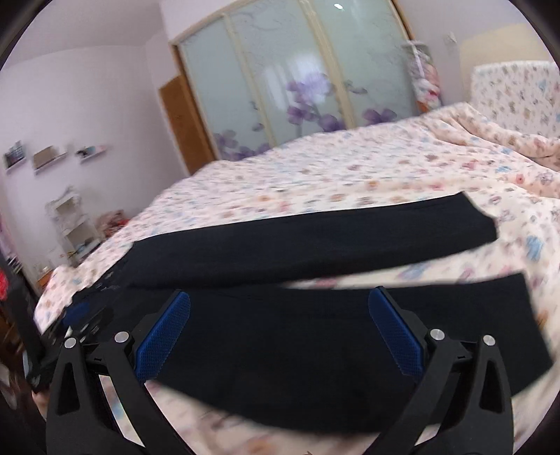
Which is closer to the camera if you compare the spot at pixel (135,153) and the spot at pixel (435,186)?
the spot at pixel (435,186)
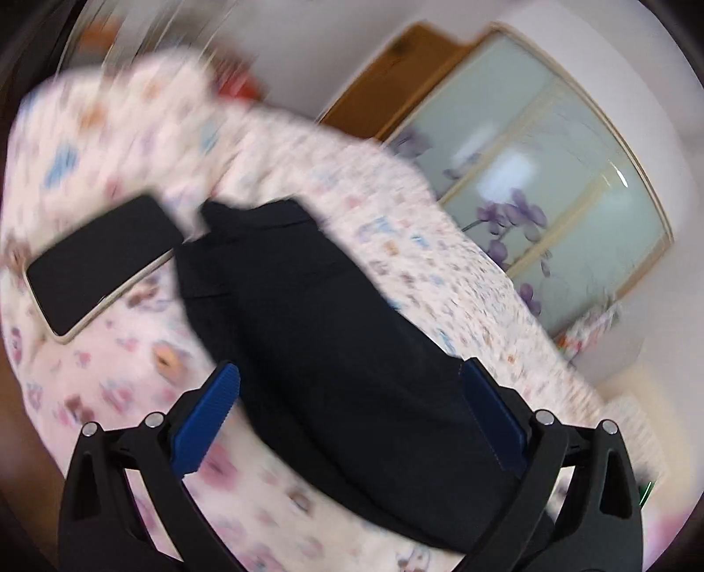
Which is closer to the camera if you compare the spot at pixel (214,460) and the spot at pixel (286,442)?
the spot at pixel (214,460)
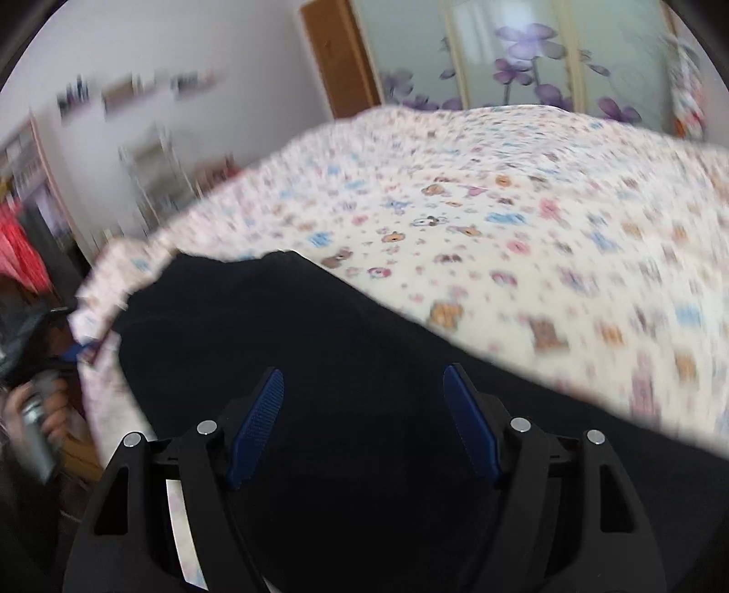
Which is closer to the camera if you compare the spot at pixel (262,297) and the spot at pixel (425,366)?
the spot at pixel (425,366)
